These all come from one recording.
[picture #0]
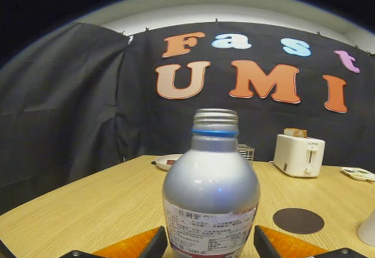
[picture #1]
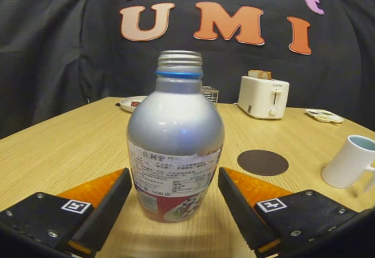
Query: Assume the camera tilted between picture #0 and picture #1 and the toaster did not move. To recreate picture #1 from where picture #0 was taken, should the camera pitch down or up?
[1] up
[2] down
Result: [2]
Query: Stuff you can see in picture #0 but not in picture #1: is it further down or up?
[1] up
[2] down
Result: [1]
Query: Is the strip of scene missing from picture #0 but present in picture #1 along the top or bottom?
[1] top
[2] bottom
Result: [2]
